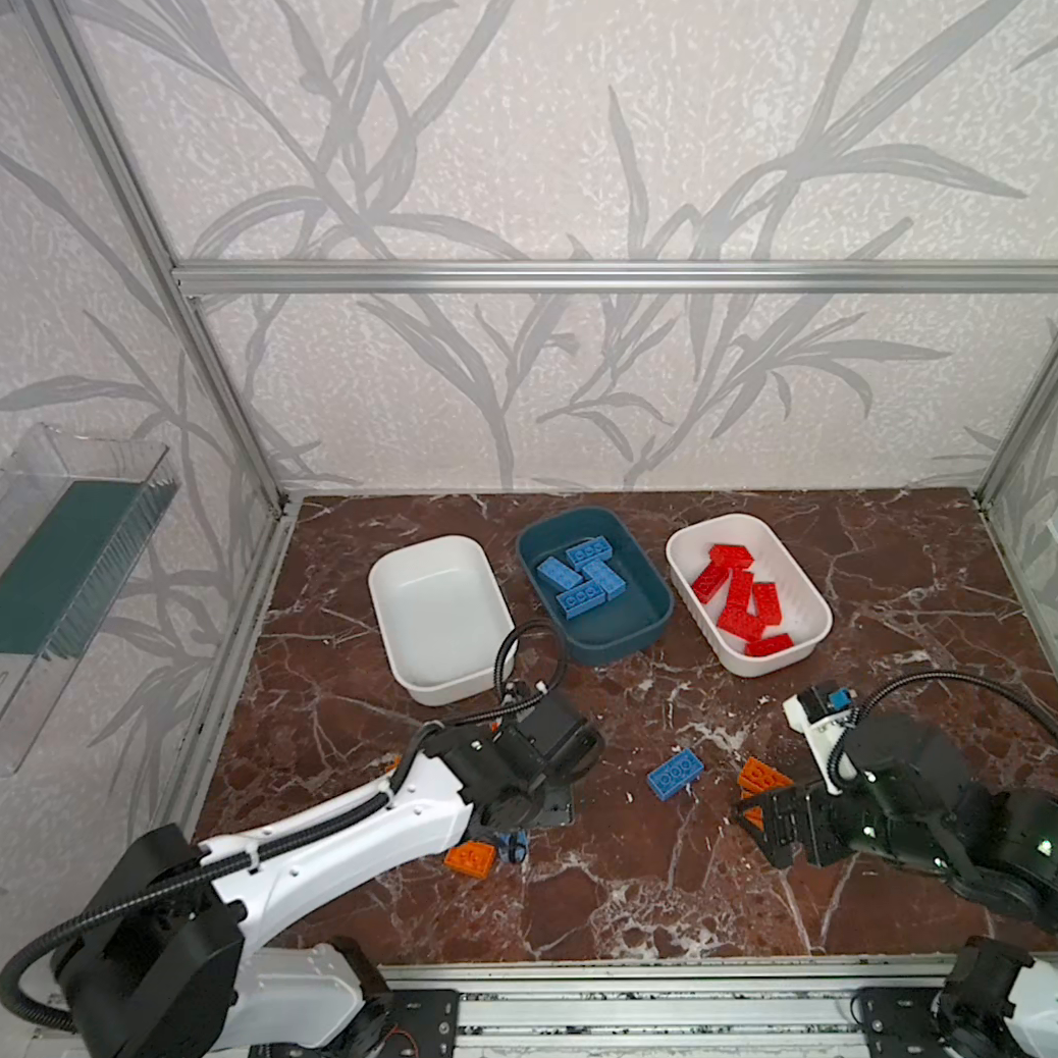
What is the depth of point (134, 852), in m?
0.438
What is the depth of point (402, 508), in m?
1.224
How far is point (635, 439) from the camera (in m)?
1.195
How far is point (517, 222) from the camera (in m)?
0.928
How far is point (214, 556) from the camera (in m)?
1.111
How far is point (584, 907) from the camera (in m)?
0.833
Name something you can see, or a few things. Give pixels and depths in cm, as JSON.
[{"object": "red brick", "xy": [736, 618], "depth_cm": 105.5}, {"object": "red brick", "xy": [722, 559], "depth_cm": 109.6}, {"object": "red brick", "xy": [769, 606], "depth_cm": 107.0}, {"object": "red brick", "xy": [710, 580], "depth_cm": 109.5}, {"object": "blue brick", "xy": [553, 568], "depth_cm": 110.6}, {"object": "blue brick on side", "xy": [596, 548], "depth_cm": 112.8}]
